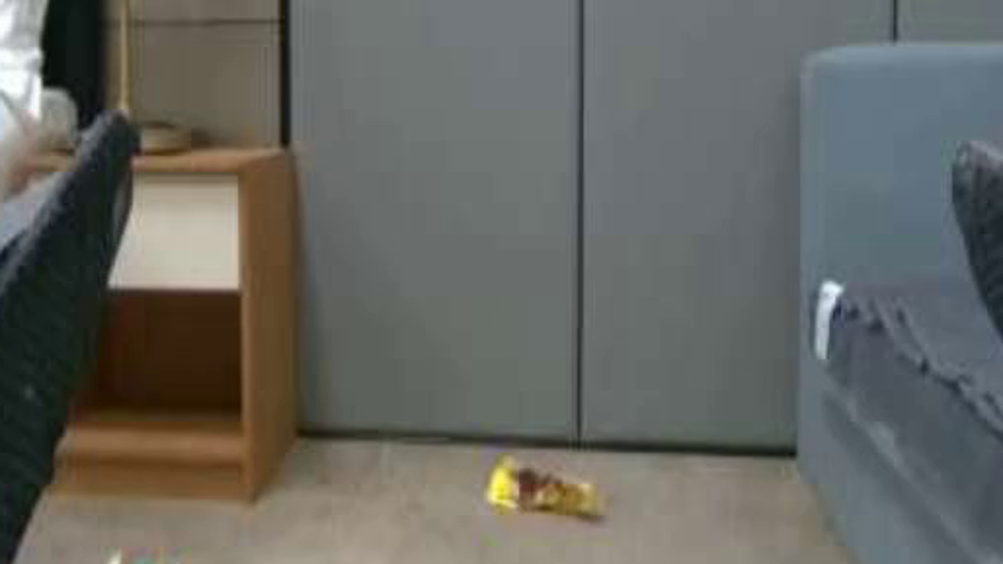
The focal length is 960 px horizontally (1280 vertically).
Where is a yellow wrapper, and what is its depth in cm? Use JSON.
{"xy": [514, 486], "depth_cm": 149.8}
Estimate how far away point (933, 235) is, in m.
1.403
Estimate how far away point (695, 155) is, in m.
1.655
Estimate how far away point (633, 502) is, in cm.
148.9
